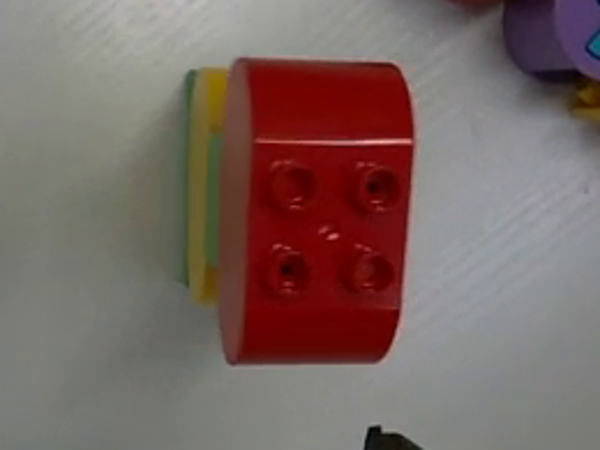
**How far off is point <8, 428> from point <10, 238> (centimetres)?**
5.9 cm

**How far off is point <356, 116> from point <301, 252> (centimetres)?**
2.7 cm

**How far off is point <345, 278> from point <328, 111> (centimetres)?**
3.1 cm

